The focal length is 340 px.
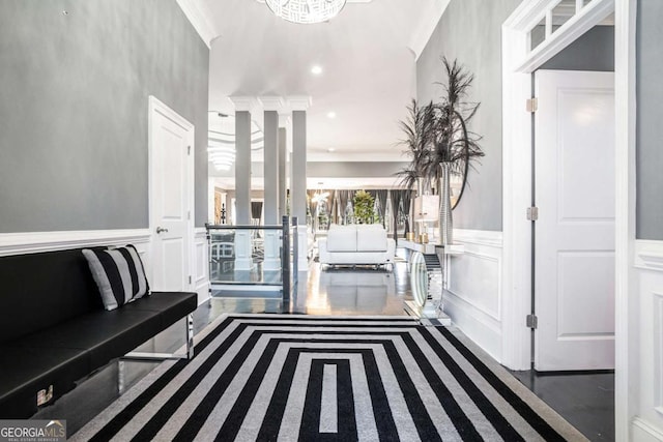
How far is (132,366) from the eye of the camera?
2.33m

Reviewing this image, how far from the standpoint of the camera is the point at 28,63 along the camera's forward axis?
1814 millimetres

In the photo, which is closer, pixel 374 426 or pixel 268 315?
pixel 374 426

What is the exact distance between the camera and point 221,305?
4.02 meters

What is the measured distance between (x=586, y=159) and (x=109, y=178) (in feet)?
11.2

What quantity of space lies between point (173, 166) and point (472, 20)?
10.5 ft

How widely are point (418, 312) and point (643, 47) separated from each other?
275cm

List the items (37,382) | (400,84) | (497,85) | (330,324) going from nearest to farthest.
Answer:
(37,382), (497,85), (330,324), (400,84)

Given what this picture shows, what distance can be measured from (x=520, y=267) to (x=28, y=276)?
2895mm

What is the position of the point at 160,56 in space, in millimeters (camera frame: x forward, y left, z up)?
(3221, 1623, 1559)

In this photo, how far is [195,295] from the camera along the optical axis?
259 centimetres

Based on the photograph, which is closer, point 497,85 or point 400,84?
point 497,85

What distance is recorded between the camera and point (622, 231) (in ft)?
4.68

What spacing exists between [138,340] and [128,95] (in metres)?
1.98

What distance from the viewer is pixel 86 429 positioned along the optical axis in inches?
63.5

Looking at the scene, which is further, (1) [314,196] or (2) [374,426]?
(1) [314,196]

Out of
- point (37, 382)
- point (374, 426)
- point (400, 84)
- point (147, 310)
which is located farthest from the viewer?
point (400, 84)

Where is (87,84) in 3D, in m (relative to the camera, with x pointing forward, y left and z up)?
(2.26, 1.62, 0.91)

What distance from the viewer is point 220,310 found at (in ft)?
12.6

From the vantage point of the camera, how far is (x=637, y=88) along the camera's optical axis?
1.38m

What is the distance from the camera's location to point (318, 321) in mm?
3371

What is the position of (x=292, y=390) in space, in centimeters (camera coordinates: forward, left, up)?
(199, 23, -100)

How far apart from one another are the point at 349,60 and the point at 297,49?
81 centimetres
